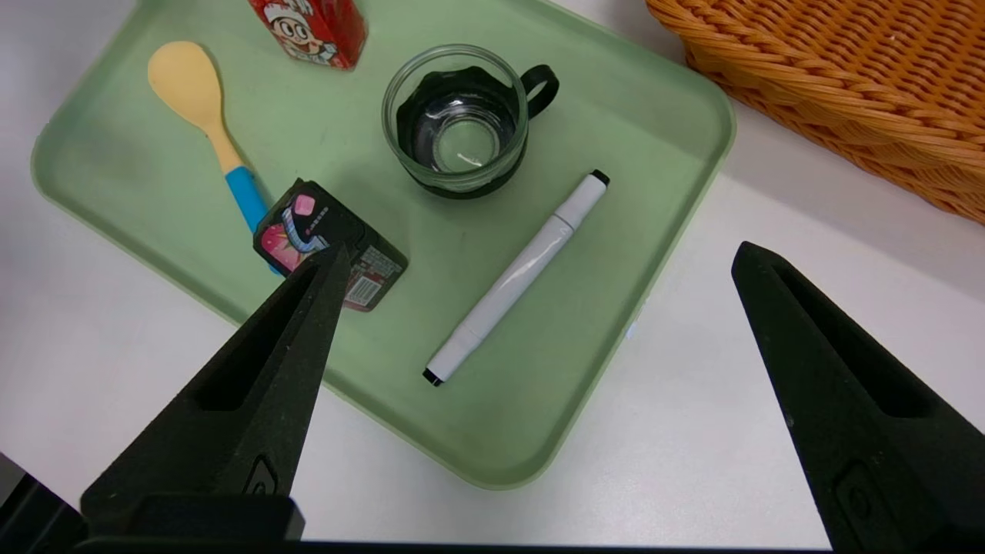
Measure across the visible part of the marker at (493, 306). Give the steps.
True span ≈ 15.4 cm
Edges: (430, 381), (606, 173)
Span in the image = √((606 - 430)² + (381 - 173)²) = 272 px
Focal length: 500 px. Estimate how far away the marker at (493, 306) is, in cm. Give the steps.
Depth = focal length × true span / span in the image = 500 × 15.4 / 272 = 28.3 cm
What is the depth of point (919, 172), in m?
0.26
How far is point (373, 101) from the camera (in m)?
0.32
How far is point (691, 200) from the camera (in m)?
0.29
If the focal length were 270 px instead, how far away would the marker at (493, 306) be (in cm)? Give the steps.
Depth = focal length × true span / span in the image = 270 × 15.4 / 272 = 15.3 cm
